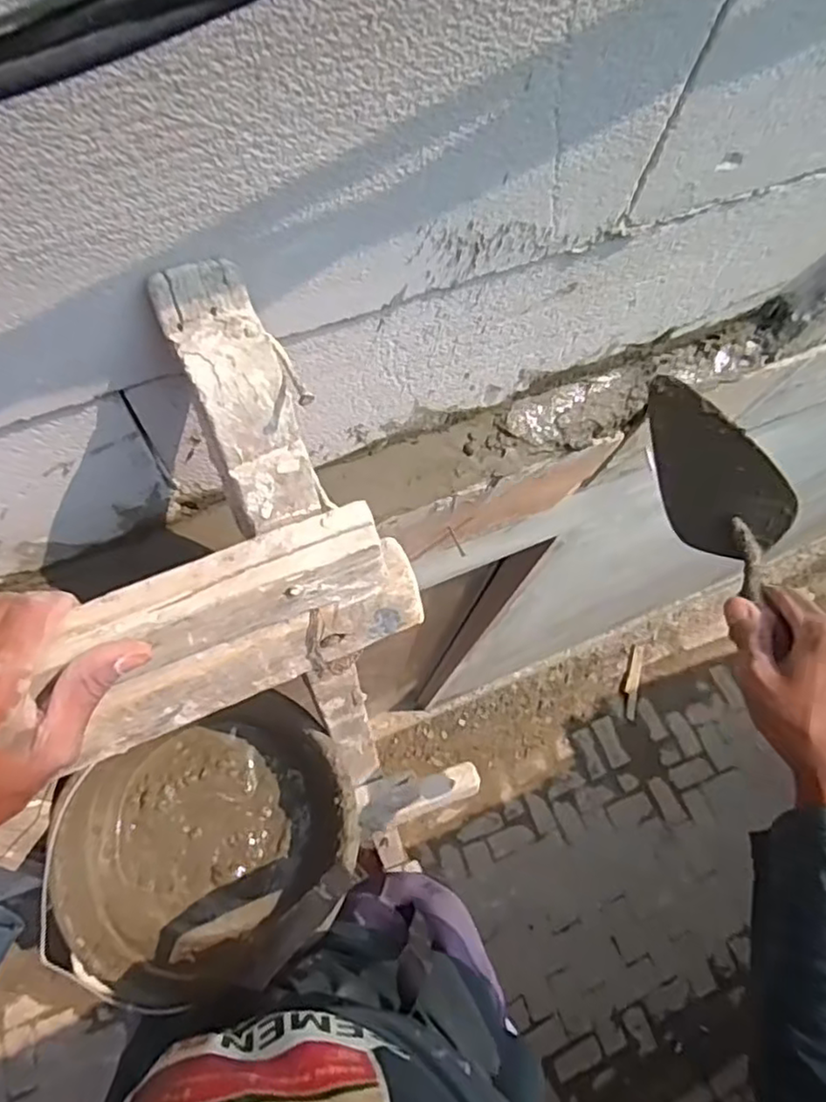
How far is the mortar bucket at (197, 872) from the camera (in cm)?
57.6
